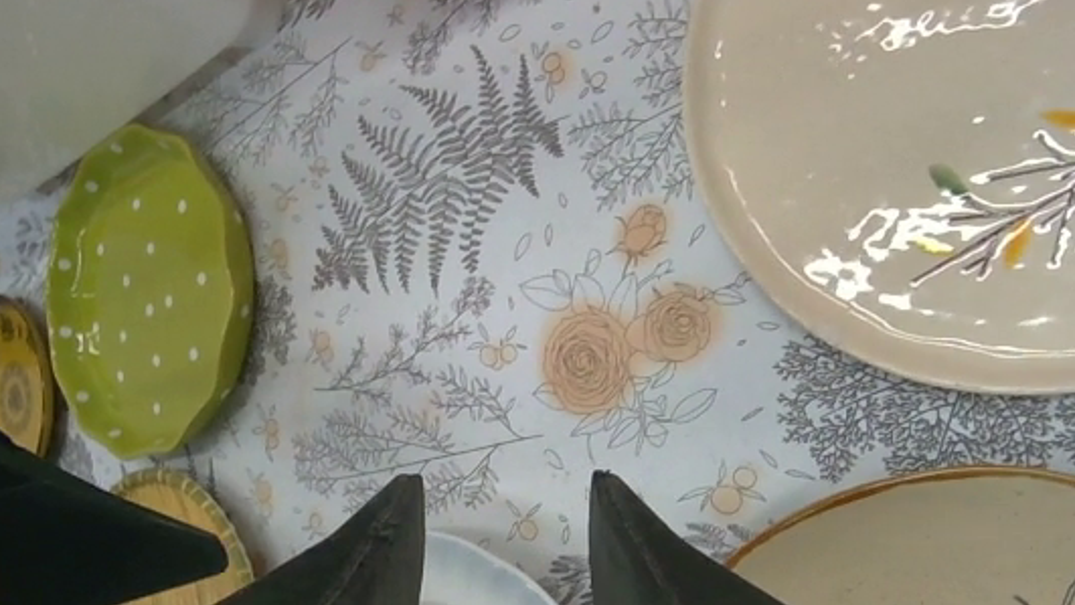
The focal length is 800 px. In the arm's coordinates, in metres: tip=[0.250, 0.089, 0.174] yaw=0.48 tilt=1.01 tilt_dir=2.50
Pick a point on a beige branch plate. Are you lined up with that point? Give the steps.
Beige branch plate: pixel (958, 138)
Where the gripper would land if it went straight down: (769, 439)
Error right in the image ≈ 0.061 m
Error up in the image ≈ 0.095 m
Image right, in the arm's axes = (cos(yaw), sin(yaw)) = (cos(0.48), sin(0.48)) = (0.887, 0.462)
Image up, in the arm's axes = (-sin(yaw), cos(yaw)) = (-0.462, 0.887)
Move = error right × image right + error up × image up = 0.061 × (0.887, 0.462) + 0.095 × (-0.462, 0.887) = (0.010, 0.112) m
Goal = tip + move = (0.250, 0.089) + (0.010, 0.112) = (0.260, 0.201) m
Length of the move = √(0.010² + 0.112²) = 0.112 m
Lined up (within 0.02 m)? 0.112 ≥ 0.02, so no
